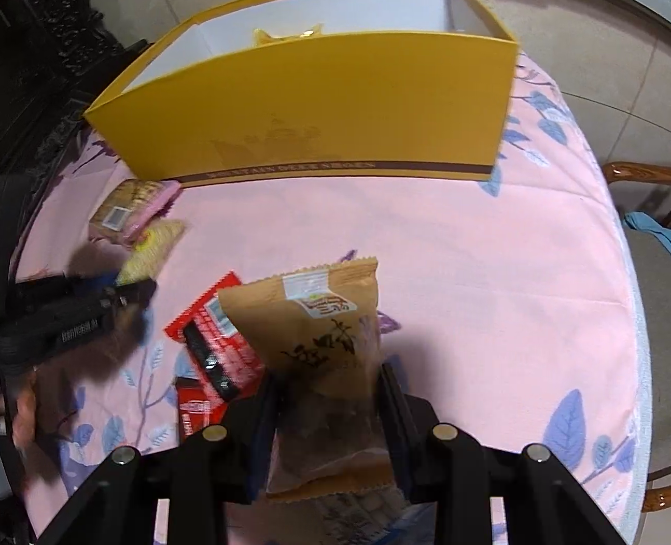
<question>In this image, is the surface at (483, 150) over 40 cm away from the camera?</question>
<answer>No.</answer>
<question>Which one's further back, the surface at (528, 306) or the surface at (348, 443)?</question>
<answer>surface at (528, 306)</answer>
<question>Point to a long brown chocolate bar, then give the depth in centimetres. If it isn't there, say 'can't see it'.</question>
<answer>can't see it</answer>
